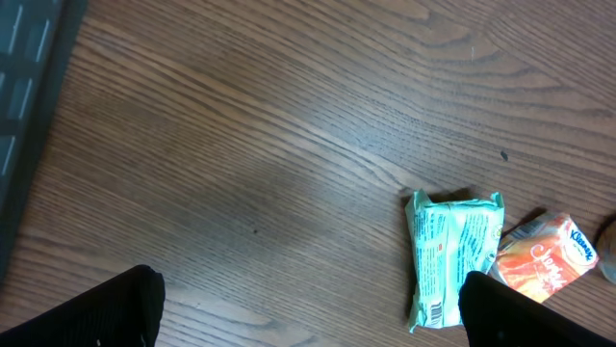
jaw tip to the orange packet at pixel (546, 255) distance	247 mm
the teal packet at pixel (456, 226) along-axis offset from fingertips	126 mm
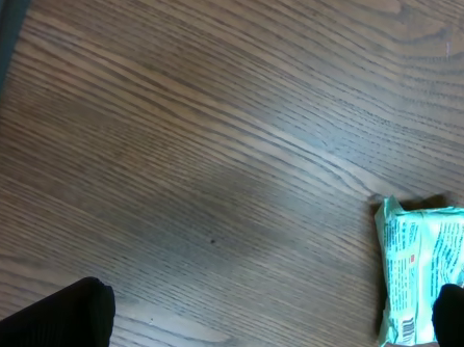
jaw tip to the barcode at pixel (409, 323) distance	202 mm
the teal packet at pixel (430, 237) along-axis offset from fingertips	126 mm
